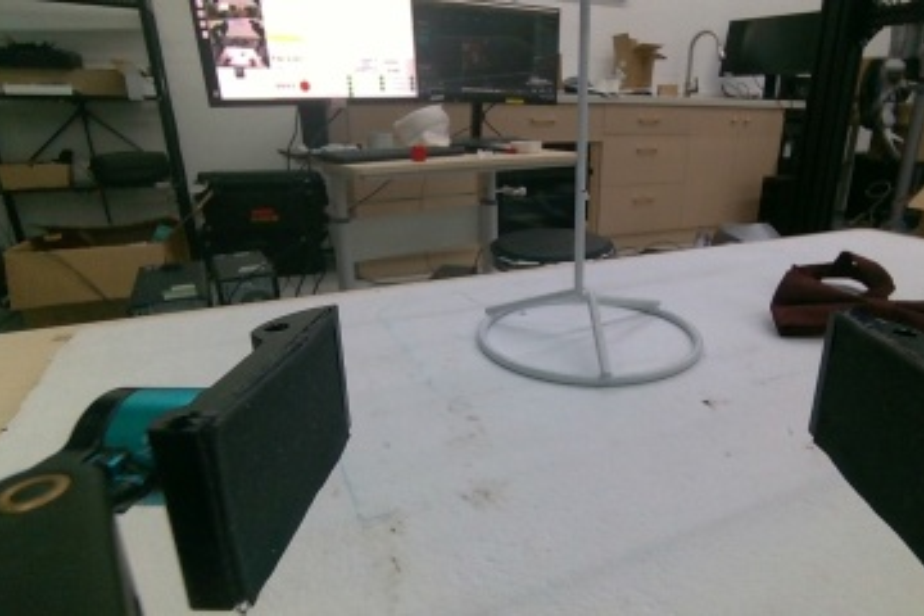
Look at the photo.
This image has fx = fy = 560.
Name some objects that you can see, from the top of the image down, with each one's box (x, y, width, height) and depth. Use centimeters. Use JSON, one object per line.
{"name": "computer monitor", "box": [190, 0, 228, 146], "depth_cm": 155.0}
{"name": "computer monitor", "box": [413, 0, 147, 105], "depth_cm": 187.0}
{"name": "computer monitor", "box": [721, 13, 100, 69], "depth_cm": 331.5}
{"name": "cardboard box", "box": [613, 33, 52, 57], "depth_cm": 312.1}
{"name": "wooden cabinet", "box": [595, 105, 98, 131], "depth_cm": 303.9}
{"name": "wooden cabinet", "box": [483, 105, 120, 39], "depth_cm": 266.6}
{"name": "wooden cabinet", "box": [683, 108, 100, 120], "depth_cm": 327.7}
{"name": "white desk", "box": [318, 151, 260, 139], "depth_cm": 186.5}
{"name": "cardboard box", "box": [5, 218, 182, 108], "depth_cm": 202.5}
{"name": "black stool", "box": [490, 228, 123, 42], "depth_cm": 136.9}

